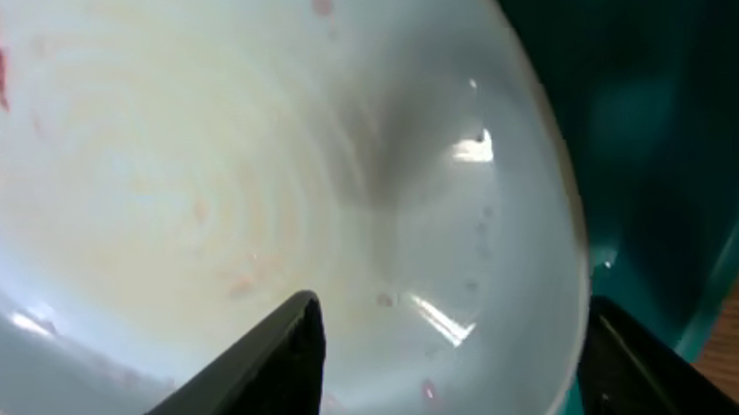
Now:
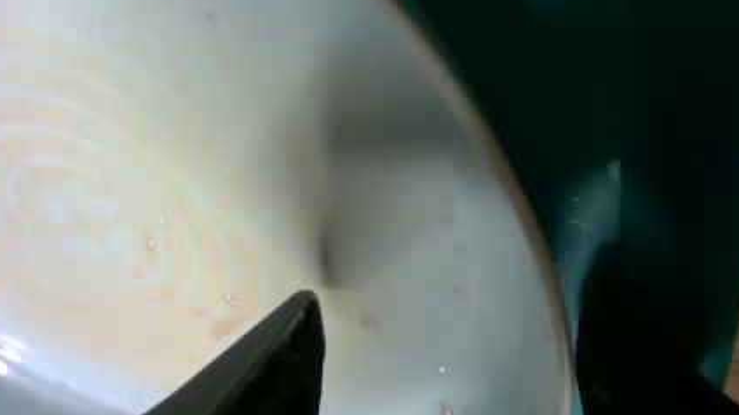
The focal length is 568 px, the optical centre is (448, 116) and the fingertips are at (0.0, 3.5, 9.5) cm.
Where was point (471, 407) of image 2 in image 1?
[457, 387]
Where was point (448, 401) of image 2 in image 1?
[433, 380]
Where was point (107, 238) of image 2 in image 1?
[156, 197]
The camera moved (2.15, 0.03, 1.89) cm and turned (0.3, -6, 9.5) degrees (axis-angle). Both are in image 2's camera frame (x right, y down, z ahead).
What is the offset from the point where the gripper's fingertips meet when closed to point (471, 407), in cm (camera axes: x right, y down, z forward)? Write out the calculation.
In image 1: (457, 387)
Lens distortion: small
Corrected for the turn = (457, 387) rotated by (-0.3, 6, -9.5) degrees = (562, 384)
Disparity in x = 562 - 471 = 91 px
Pixels from centre = 562 - 448 = 114 px
Depth = (focal length × move right - pixels from centre × move ahead) / disparity = (568 × 2.15 - 114 × 1.89) / 91 = (1221.2 - 215.46) / 91 = 1005.74 / 91 = 11.1 cm
Right of the camera = (x - centre x) × depth / focal length = (471 - 448) × 11.1 / 568 = 0.4 cm
Down from the camera = (y - centre y) × depth / focal length = (407 - 116) × 11.1 / 568 = 5.7 cm
From the fingertips = (right, down, depth) - fingertips = (0.4, 5.7, 11.1) - (0.0, 3.5, 9.5) = (0.4, 2.2, 1.6) cm
Between the fingers? no
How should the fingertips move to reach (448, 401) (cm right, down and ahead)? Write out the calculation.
In image 1: (433, 380)
Lens distortion: small
Corrected for the turn = (433, 380) rotated by (-0.3, 6, -9.5) degrees = (537, 379)
Disparity in x = 537 - 448 = 89 px
Pixels from centre = 537 - 448 = 89 px
Depth = (focal length × move right - pixels from centre × move ahead) / disparity = (568 × 2.15 - 89 × 1.89) / 89 = (1221.2 - 168.21) / 89 = 1052.99 / 89 = 11.8 cm
Right of the camera = (x - centre x) × depth / focal length = (448 - 448) × 11.8 / 568 = 0.0 cm
Down from the camera = (y - centre y) × depth / focal length = (401 - 116) × 11.8 / 568 = 5.9 cm
From the fingertips = (right, down, depth) - fingertips = (0.0, 5.9, 11.8) - (0.0, 3.5, 9.5) = (0.0, 2.4, 2.3) cm
Between the fingers? no
